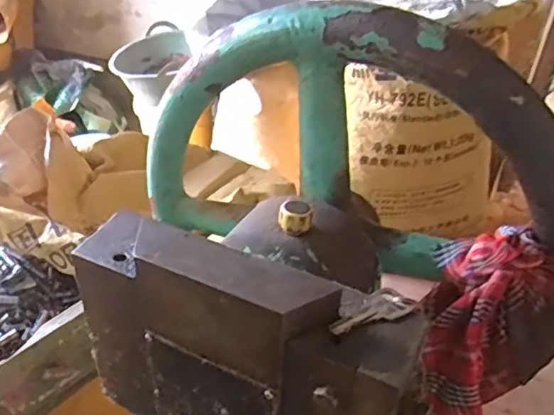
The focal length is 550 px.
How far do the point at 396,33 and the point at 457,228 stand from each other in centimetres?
123.3

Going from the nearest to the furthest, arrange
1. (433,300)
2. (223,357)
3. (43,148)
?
(223,357) < (433,300) < (43,148)

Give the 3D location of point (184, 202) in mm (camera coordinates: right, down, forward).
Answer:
(-86, -4, 507)

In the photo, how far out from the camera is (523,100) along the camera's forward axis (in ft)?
1.13

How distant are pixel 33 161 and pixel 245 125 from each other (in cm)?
112.4

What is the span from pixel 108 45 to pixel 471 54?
2048 millimetres

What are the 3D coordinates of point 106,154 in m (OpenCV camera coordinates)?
(-0.301, -0.095, 0.958)

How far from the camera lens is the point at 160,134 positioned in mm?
473

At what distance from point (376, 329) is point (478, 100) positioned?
0.494 ft

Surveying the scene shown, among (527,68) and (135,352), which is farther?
(527,68)

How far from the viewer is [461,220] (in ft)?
4.87

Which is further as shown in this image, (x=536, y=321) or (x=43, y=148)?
(x=43, y=148)

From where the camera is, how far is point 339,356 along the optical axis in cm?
27.0

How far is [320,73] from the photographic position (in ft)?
1.27

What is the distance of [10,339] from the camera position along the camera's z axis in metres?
0.62

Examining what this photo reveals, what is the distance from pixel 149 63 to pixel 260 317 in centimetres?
180.8

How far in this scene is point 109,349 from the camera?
0.36 m

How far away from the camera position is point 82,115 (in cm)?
210.7

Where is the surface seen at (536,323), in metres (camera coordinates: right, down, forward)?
(0.173, 0.081, 0.404)

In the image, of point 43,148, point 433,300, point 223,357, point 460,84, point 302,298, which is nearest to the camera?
point 302,298

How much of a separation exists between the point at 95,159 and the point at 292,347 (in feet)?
2.52

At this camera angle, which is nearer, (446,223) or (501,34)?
(501,34)

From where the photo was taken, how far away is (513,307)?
40.1 centimetres
